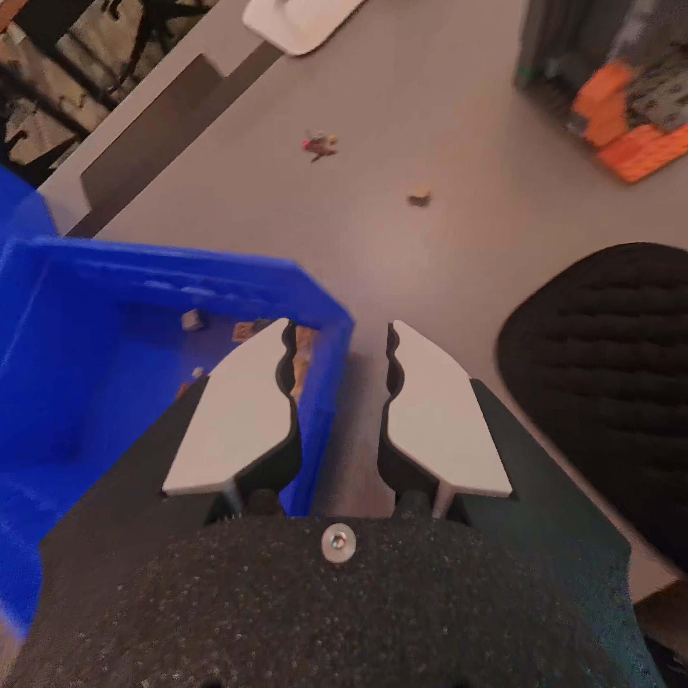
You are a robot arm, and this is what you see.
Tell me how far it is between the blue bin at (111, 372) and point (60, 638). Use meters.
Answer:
0.343 m
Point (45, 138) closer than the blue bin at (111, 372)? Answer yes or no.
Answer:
no
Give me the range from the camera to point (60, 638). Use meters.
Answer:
0.041 m
